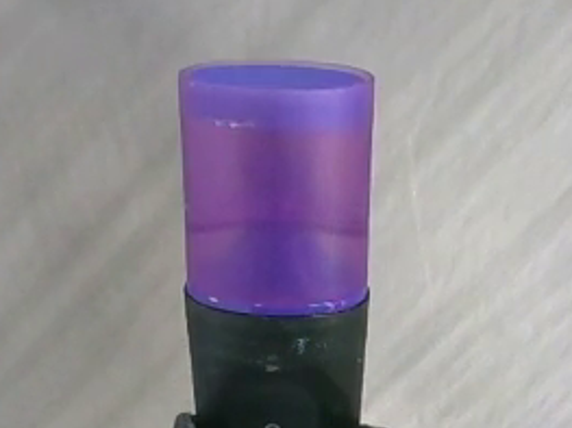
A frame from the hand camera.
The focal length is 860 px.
- Is the surface at (312, 146) more than 50 millimetres from where the picture was taken?
(a) Yes (b) No
- a
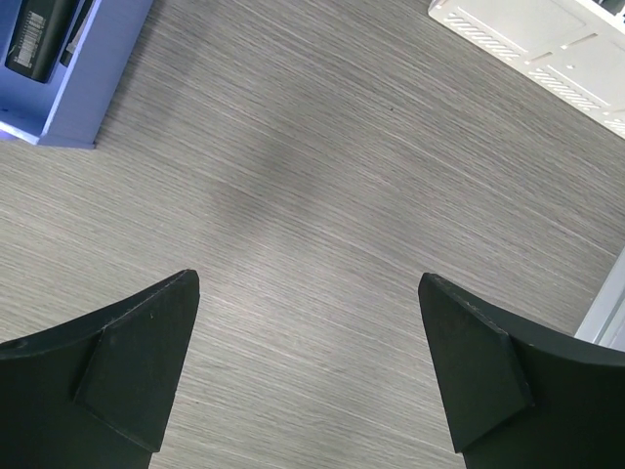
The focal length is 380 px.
- Is the surface at (371, 32) more than 690 millimetres from where the picture was taken?
(a) Yes (b) No
- b
